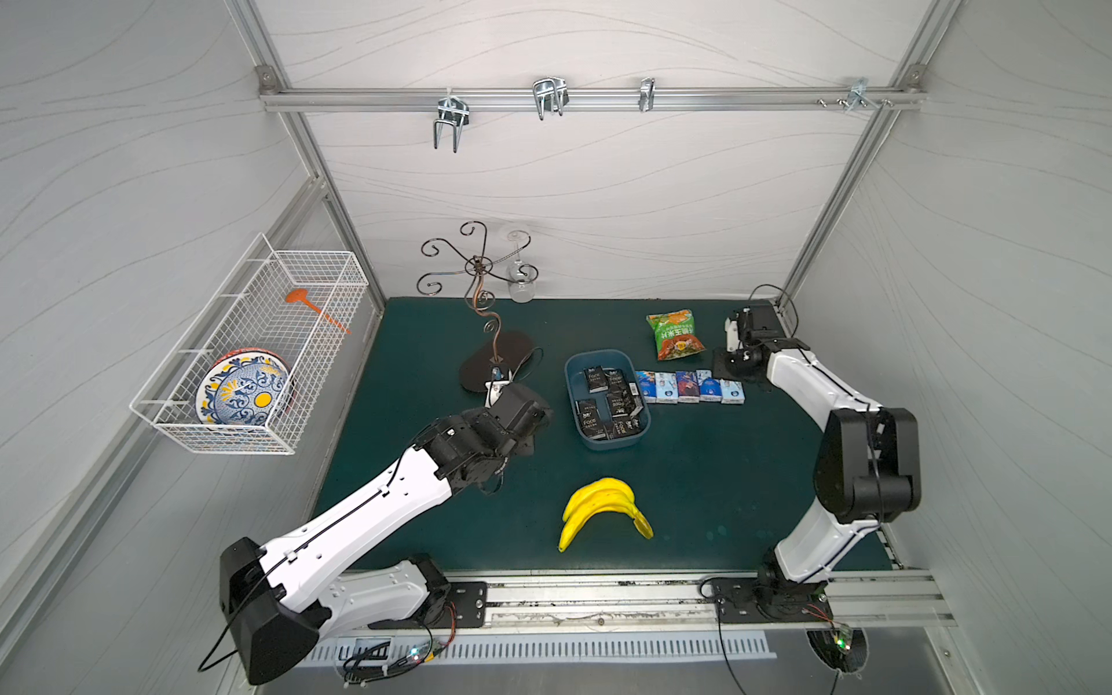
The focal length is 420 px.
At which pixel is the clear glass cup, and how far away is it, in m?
(521, 289), 1.014 m
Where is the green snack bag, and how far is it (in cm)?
(675, 333), 110.3 cm
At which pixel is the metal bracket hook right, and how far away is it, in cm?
(859, 94), 78.1 cm
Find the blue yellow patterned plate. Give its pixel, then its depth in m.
(247, 386), 0.637 m
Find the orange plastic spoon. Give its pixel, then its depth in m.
(299, 294), 0.797 m
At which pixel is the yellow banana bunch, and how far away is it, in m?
(607, 493), 0.821 m
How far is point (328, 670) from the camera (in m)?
0.693
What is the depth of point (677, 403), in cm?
101.6
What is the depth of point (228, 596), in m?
0.411
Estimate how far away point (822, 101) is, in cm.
79.8
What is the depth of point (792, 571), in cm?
63.5
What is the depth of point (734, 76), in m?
0.814
